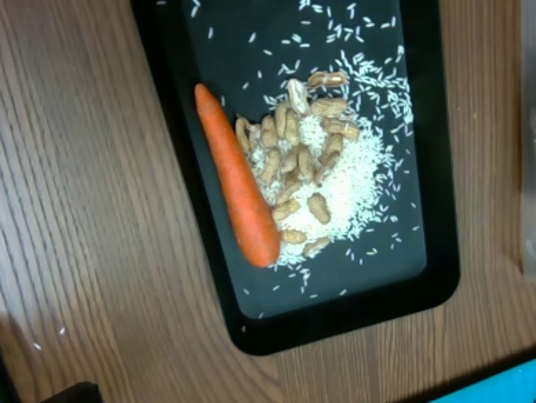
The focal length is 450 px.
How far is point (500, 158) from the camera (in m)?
0.377
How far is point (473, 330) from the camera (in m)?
0.429
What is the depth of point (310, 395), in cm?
41.3
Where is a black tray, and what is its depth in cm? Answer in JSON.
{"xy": [430, 164], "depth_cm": 35.7}
